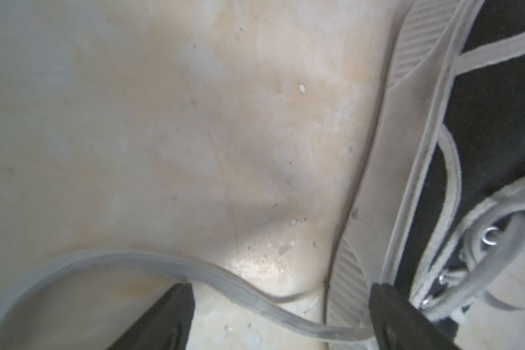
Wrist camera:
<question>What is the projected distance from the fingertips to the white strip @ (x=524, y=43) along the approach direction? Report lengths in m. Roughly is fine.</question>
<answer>0.04 meters</answer>
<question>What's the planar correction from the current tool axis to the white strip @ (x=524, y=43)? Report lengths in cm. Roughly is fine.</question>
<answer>10 centimeters right, 9 centimeters up</answer>
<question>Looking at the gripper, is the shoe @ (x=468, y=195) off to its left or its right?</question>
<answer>Right</answer>
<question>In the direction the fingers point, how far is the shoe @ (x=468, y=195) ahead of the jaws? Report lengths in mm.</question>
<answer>19 millimeters</answer>
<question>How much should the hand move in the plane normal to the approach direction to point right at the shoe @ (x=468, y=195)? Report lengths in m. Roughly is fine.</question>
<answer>0.08 meters right, 0.03 meters up</answer>
